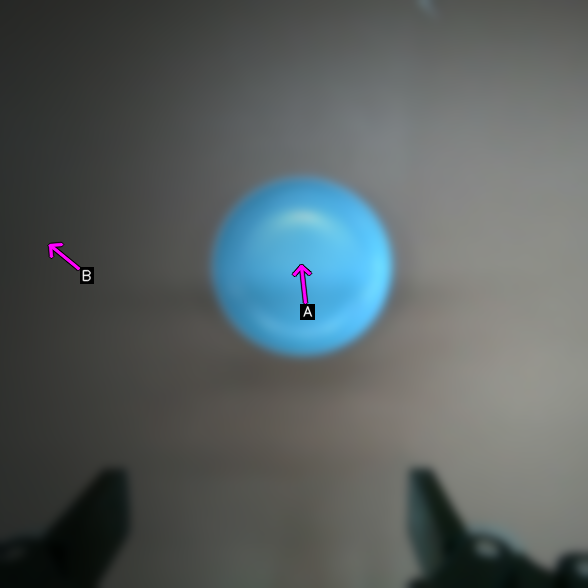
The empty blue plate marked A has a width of 19.6 centimetres.
